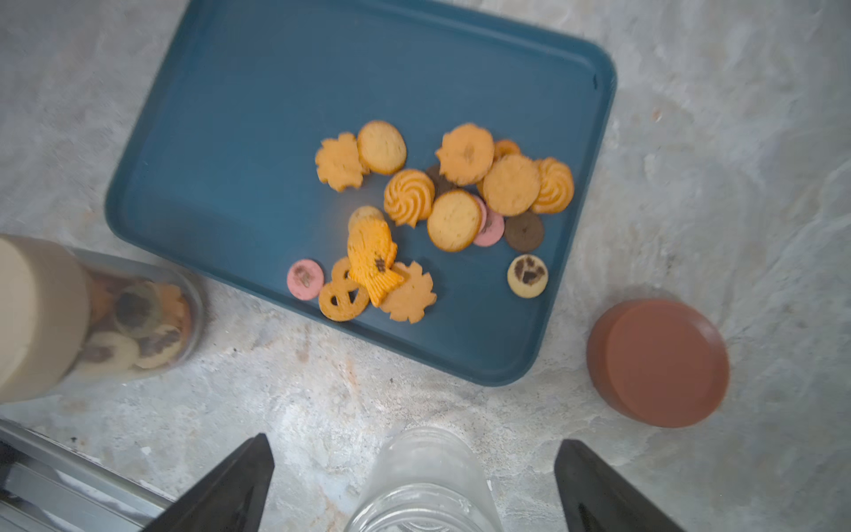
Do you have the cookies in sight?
yes
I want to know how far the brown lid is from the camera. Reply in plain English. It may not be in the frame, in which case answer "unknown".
The camera is separated from the brown lid by 20.3 cm.
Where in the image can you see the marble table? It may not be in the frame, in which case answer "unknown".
(690, 138)
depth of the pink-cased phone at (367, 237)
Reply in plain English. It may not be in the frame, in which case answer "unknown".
unknown
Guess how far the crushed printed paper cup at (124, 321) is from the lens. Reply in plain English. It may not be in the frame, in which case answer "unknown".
unknown
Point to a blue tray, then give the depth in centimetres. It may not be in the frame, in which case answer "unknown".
(221, 138), 26.7 cm
